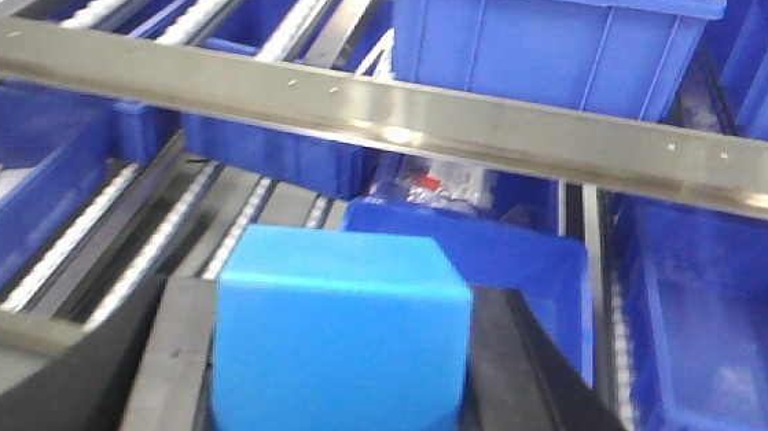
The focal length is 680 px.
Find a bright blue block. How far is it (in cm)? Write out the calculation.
Location: (342, 328)
Endpoints: (214, 367), (462, 385)
Apparent size = sqrt((462 - 214)^2 + (385 - 367)^2) = 249 px
Physical size: about 3.5 cm
Distance = focal length * physical size / apparent size = 680 * 3.5 / 249 = 9.6 cm
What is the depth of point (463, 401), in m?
0.096
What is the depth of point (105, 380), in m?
0.083
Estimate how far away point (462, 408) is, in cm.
9.6
